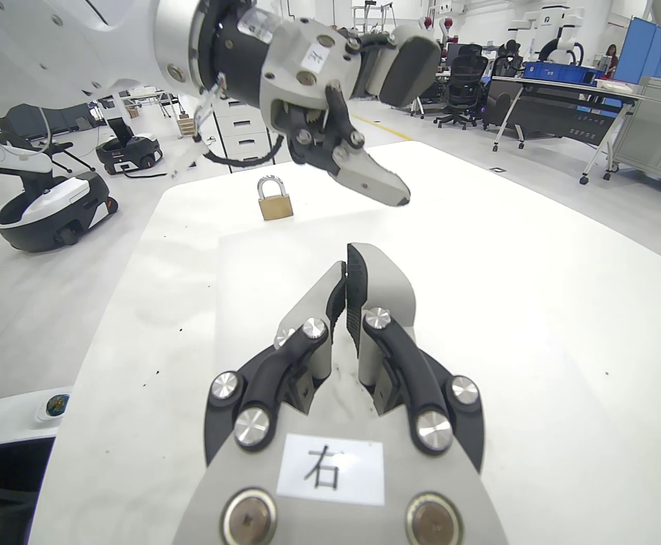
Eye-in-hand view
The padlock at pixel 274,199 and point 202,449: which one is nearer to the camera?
Point 202,449.
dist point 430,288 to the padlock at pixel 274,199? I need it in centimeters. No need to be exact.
24 cm.
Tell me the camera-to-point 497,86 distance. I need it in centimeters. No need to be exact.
327 cm.
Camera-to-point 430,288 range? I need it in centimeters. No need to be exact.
23 cm.
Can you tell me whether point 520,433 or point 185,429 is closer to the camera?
Point 520,433.
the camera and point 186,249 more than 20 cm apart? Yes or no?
Yes.
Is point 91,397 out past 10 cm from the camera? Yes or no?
Yes.
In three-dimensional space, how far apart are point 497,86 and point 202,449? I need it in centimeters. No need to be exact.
465 cm.
